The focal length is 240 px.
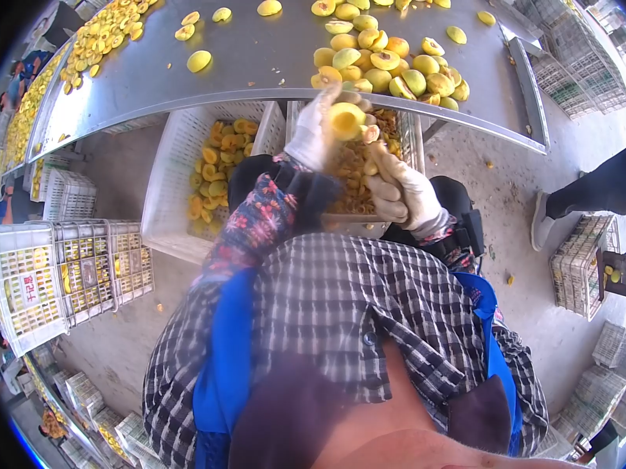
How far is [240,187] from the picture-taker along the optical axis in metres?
0.46

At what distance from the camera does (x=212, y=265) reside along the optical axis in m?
0.30

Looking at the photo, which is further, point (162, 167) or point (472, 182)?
point (472, 182)

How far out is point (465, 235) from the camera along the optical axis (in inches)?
12.15

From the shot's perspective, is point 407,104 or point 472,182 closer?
point 407,104

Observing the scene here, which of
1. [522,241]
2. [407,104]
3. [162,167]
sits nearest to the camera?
[407,104]

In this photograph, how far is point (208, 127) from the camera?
853 mm

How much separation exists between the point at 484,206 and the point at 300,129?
0.83 m

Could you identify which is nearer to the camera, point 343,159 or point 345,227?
point 343,159

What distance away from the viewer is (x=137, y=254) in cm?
87.0

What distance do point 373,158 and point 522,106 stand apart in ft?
1.78

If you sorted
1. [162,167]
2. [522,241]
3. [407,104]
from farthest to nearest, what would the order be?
[522,241] > [162,167] > [407,104]

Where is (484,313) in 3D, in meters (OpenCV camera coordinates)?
(0.185, 0.087, 0.203)

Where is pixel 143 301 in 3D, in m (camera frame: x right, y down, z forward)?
(-0.926, 0.348, 1.021)

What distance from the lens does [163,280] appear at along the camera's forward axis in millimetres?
1020

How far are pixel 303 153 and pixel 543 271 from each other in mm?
1221

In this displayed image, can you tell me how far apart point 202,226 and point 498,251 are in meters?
1.22

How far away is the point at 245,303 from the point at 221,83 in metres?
0.52

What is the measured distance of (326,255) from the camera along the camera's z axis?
0.26 meters

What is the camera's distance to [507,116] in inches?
15.57

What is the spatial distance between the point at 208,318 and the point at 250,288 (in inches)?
2.21

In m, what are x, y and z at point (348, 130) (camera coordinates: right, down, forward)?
(0.050, -0.153, 0.328)

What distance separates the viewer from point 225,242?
0.32 m
